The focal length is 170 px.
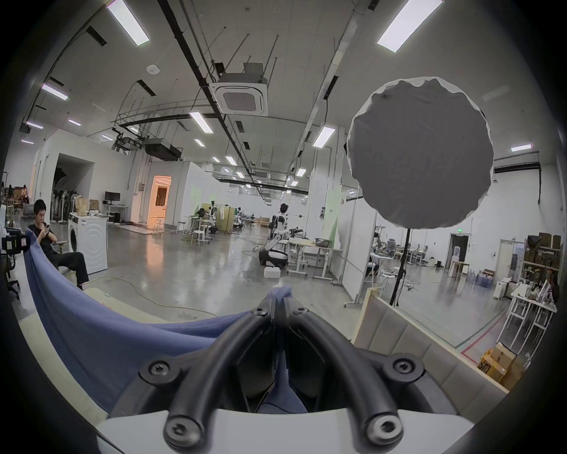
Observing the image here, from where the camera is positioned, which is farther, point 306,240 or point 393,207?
point 306,240

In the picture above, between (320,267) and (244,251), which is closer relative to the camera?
(320,267)

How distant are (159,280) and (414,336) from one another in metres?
2.988

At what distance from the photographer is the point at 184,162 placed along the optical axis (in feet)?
19.142

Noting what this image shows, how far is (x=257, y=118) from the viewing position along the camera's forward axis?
5.411 metres

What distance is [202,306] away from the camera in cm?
178.3

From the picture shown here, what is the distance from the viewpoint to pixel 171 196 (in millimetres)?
5820

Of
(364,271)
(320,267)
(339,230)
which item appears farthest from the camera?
(320,267)

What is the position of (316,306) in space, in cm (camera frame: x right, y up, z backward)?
(48.4, -115.7, -227.9)

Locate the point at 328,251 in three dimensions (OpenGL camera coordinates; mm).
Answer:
(1050, -557, -3815)

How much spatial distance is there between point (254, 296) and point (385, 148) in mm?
2408

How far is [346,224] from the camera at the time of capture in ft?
11.335

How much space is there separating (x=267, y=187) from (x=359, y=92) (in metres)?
4.911

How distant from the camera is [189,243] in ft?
15.434

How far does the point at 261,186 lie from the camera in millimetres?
6860

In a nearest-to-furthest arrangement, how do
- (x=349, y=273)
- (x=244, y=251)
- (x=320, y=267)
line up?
(x=349, y=273), (x=320, y=267), (x=244, y=251)

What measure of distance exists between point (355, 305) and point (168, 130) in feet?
26.830

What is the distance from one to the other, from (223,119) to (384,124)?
4.598 metres

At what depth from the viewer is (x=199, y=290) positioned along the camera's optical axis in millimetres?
2155

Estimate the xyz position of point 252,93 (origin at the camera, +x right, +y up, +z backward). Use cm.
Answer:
(-52.9, 228.4, -224.3)

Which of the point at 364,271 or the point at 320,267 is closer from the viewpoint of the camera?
the point at 364,271

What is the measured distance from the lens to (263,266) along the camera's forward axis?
12.770ft

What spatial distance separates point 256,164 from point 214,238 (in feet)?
12.520
